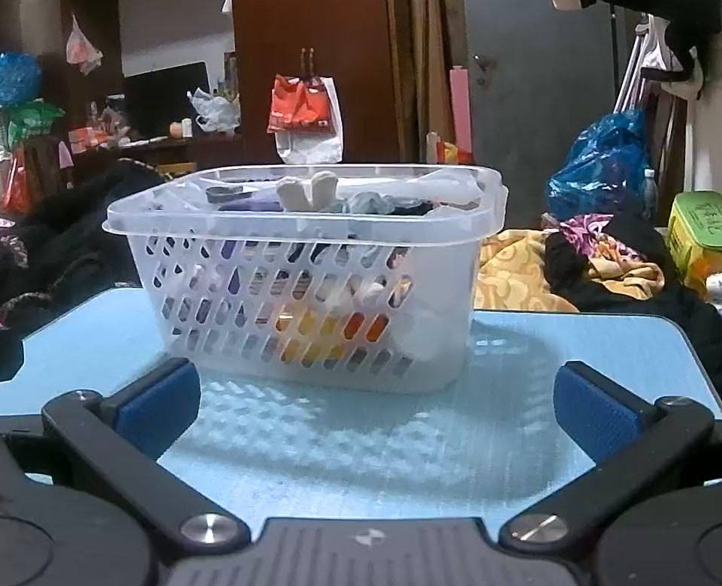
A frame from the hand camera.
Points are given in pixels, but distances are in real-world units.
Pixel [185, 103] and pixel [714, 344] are 2870mm apart.
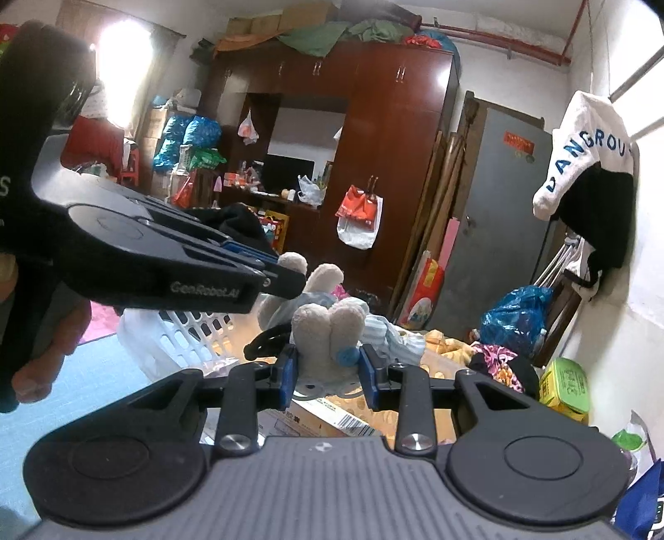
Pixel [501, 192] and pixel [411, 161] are 808mm apart.
